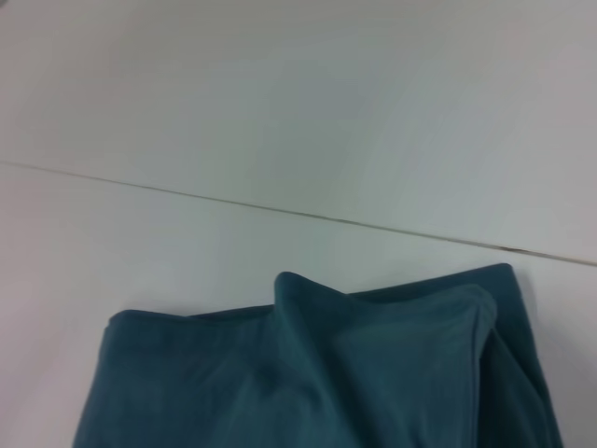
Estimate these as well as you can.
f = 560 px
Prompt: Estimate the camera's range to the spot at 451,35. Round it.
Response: Roughly 19 inches.

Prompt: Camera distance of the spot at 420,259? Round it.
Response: Somewhere near 14 inches.

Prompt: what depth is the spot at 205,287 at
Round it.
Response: Looks like 15 inches.

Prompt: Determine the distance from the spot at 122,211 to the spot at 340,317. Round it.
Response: 8 inches

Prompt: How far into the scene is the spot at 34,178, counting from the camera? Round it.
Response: Around 20 inches.

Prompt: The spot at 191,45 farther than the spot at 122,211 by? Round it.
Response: About 5 inches further away.

